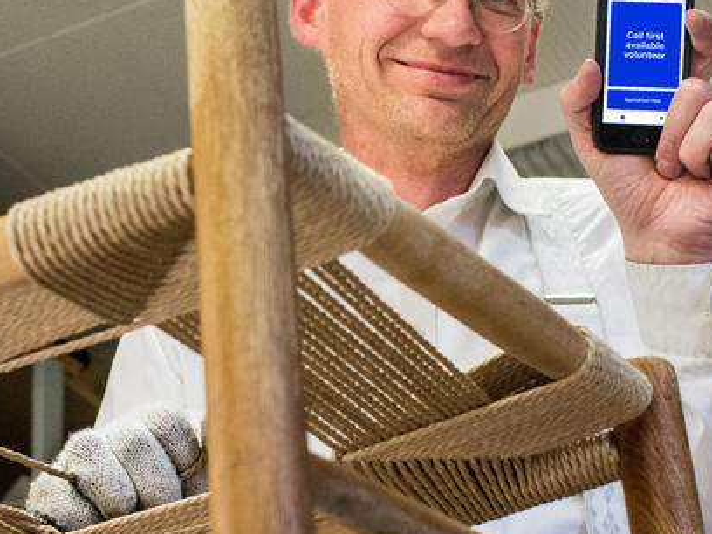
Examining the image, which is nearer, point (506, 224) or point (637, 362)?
point (637, 362)

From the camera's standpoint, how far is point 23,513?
2.84 feet

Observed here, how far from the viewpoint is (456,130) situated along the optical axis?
1.49 m

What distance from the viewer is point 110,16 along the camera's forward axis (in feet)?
10.6

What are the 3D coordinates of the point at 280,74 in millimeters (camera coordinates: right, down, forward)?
(-27, -69, 631)

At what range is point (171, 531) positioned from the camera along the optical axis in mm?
867

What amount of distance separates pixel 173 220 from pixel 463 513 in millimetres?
334

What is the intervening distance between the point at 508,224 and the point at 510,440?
64 centimetres

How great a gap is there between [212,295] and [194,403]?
738 mm

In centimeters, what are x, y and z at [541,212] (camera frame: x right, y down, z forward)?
(15, -4, 143)

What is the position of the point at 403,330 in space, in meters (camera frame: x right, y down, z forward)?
(0.02, 0.03, 0.73)

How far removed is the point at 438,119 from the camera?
1490mm

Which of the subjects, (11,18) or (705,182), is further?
(11,18)

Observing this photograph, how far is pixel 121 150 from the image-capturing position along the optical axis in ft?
11.9

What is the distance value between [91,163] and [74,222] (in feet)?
9.96

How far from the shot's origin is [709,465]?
1075 millimetres

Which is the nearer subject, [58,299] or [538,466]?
[58,299]

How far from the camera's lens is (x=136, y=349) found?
137 cm

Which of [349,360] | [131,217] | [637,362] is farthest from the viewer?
[637,362]

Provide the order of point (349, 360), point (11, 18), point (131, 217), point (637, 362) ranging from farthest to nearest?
point (11, 18), point (637, 362), point (349, 360), point (131, 217)

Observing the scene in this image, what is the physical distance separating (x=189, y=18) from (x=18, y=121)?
290 cm

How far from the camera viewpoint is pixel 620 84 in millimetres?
1084

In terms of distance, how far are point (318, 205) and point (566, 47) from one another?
2920 mm
